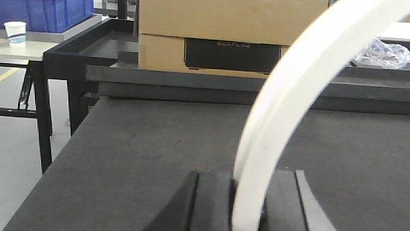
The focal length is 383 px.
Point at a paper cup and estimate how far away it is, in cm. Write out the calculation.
Location: (15, 32)
Edges: (15, 21), (15, 43)
Size in pixels = 43 − 21 = 22 px
Physical size ≈ 7.4 cm
Depth = focal length × physical size / size in pixels = 383 × 7.4 / 22 = 128.8 cm
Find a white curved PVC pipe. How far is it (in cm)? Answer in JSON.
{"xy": [326, 50], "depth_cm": 8.0}
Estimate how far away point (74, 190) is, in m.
0.62
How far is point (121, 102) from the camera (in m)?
0.94
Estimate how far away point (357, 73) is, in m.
1.20
